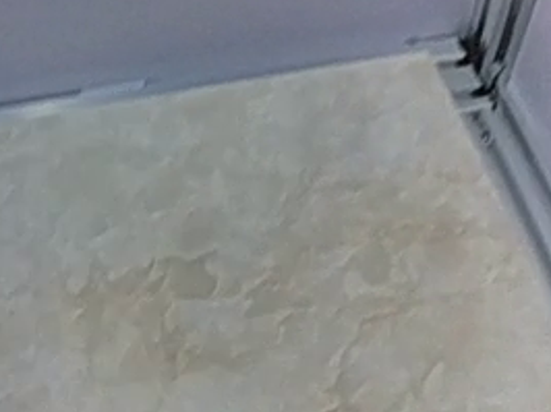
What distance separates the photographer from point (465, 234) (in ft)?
1.275

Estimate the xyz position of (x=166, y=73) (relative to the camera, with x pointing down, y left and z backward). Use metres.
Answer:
(-0.087, 0.072, -0.457)

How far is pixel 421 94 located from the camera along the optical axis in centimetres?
44.6

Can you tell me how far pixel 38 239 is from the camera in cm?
38.1

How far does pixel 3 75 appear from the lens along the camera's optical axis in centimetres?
42.5

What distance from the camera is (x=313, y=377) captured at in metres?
0.342

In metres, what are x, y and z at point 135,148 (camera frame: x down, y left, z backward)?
(-0.034, 0.084, -0.417)

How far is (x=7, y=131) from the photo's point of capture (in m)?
0.422

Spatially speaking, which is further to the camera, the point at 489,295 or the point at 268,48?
the point at 268,48

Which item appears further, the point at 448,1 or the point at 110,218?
the point at 448,1

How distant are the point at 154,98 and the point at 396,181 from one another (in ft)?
0.523

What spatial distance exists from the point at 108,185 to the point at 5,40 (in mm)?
112

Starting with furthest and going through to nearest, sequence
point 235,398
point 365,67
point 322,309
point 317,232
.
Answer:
point 365,67 > point 317,232 > point 322,309 > point 235,398

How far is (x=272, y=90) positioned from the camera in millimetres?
446

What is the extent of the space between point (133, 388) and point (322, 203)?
0.478ft

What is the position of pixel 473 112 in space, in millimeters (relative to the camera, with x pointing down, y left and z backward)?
(-60, -133, -461)

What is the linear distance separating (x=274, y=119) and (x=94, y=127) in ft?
0.367

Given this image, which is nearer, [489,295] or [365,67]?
[489,295]

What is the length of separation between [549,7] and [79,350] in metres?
0.357

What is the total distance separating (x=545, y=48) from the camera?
0.446 m

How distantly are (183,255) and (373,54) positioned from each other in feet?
0.691

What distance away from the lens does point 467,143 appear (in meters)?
0.424

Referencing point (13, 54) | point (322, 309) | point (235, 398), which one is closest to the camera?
point (235, 398)
